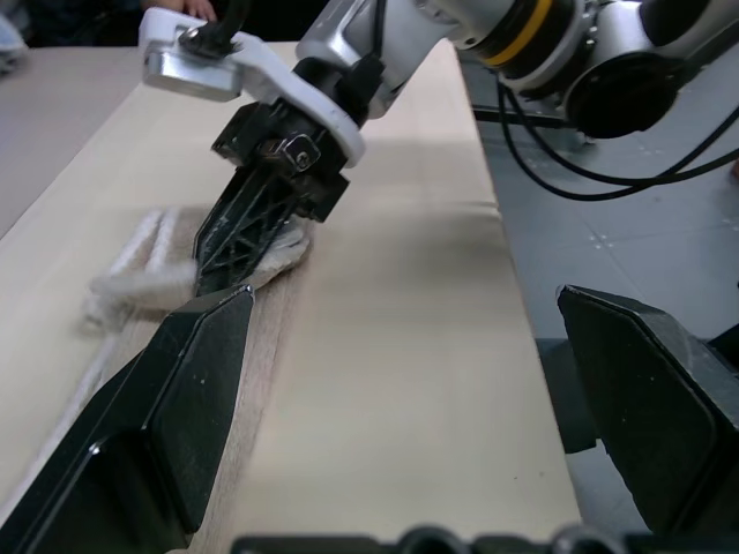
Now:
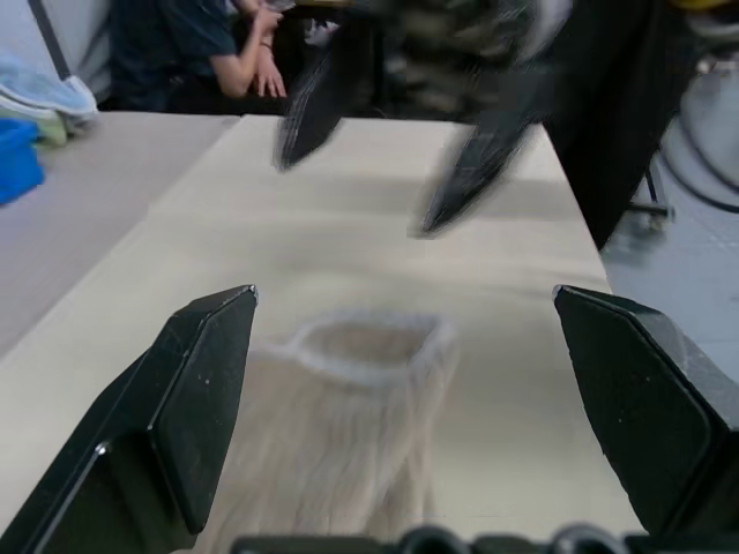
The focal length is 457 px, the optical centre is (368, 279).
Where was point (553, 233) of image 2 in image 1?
[448, 128]
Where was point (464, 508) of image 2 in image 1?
[355, 314]
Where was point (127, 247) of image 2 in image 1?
[76, 167]
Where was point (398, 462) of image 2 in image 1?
[308, 291]
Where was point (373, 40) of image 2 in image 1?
out of view
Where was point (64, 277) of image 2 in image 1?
[21, 195]
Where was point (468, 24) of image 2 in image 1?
out of view
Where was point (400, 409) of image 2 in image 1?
[310, 258]
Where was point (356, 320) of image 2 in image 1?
hidden
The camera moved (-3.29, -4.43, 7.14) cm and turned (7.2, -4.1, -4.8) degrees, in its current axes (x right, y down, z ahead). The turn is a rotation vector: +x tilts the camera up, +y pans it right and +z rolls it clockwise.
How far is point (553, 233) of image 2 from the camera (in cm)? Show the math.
In image 1: (448, 128)
Lens distortion: small
Corrected for the turn = (448, 128) rotated by (-7.2, 4.1, 4.8) degrees = (489, 196)
Parallax in x = 489 - 553 = -64 px
Pixels from centre = 489 - 368 = 121 px
Depth = (focal length × move right - pixels from centre × move ahead) / parallax = (457 × (-3.29) - 121 × 7.14) / (-64) = (-1503.53 - 863.94) / (-64) = -2367.47 / (-64) = 37.0 cm
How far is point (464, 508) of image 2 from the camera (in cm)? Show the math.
In image 1: (355, 314)
Lens distortion: small
Corrected for the turn = (355, 314) rotated by (-7.2, 4.1, 4.8) degrees = (382, 373)
Parallax in y = 373 - 508 = -135 px
Pixels from centre = 373 - 279 = 94 px
Depth = (focal length × move down - pixels from centre × move ahead) / parallax = (457 × (-4.43) - 94 × 7.14) / (-135) = (-2024.51 - 671.16) / (-135) = -2695.67 / (-135) = 20.0 cm
